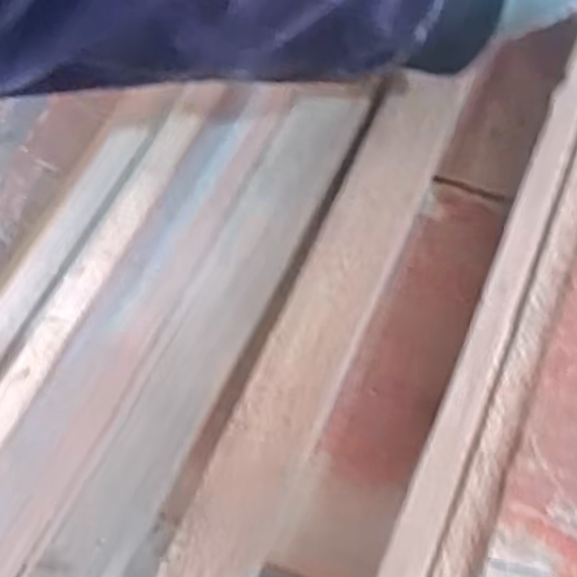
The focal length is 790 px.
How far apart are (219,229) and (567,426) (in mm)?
223

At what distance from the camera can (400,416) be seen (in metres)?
0.416

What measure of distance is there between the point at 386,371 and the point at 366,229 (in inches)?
3.32

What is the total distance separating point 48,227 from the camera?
45.8cm

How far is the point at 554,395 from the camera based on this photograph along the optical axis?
1.379 feet

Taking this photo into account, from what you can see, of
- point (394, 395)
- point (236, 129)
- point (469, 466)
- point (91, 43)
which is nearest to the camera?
point (91, 43)

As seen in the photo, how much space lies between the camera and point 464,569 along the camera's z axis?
0.340 meters

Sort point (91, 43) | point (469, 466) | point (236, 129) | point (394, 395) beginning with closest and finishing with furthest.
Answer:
point (91, 43) < point (469, 466) < point (394, 395) < point (236, 129)

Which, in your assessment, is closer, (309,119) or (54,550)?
(54,550)

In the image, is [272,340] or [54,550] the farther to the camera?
[272,340]

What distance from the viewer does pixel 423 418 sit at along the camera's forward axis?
41.2 cm

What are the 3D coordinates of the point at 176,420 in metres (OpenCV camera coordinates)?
(-0.057, 0.068, 0.407)

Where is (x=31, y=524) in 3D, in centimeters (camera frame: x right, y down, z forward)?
(-12.2, 11.3, 37.8)

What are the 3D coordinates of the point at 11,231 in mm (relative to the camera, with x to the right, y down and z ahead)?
(-169, -34, 498)

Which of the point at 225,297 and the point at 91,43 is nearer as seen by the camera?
the point at 91,43

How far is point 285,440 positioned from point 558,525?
0.144 metres

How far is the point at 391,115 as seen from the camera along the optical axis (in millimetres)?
495

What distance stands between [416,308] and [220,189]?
136 mm

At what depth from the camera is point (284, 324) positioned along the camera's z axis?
0.431 metres

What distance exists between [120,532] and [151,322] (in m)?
0.115

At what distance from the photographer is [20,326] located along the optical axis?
0.422 m

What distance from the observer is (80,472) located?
0.392m

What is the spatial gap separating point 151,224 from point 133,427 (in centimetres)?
12.5
